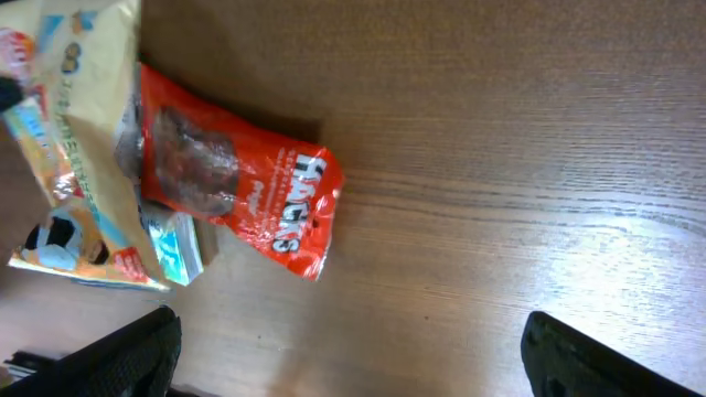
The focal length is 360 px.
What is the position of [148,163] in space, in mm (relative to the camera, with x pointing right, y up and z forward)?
(-141, 24, 250)

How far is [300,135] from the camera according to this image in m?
0.252

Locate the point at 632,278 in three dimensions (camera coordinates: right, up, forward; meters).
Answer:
(0.184, -0.053, 0.231)

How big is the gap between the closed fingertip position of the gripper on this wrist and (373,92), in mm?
164

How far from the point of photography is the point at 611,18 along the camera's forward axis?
0.572 ft

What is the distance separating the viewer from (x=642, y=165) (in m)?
0.200

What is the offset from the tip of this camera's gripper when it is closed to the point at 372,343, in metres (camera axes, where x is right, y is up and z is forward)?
(0.021, -0.100, 0.235)

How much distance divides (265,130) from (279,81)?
0.113 ft

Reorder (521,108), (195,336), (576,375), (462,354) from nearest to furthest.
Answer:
1. (576,375)
2. (521,108)
3. (462,354)
4. (195,336)

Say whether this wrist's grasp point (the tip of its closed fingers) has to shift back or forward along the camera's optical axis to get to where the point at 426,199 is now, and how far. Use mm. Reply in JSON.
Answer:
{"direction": "forward", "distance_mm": 152}

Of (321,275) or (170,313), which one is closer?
(170,313)

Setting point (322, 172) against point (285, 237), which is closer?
point (322, 172)

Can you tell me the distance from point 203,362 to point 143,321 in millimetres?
412

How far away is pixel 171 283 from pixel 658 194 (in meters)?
0.414

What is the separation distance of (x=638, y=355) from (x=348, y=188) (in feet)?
0.795

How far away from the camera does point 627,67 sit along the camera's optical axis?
0.181 metres

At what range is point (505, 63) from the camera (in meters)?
0.196

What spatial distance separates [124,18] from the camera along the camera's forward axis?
0.756 ft

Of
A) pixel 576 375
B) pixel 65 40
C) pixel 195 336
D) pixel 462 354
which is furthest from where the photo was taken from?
pixel 195 336

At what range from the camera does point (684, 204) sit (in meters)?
0.203

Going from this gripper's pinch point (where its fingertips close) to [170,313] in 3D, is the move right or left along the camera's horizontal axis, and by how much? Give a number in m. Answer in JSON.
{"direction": "left", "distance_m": 0.046}

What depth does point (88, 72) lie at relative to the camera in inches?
8.85

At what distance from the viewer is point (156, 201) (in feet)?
0.874

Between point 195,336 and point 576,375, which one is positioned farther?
point 195,336

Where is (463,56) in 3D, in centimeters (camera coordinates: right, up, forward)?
(6.4, 7.9, 20.0)

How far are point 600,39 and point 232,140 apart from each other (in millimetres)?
215

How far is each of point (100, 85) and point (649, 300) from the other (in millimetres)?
383
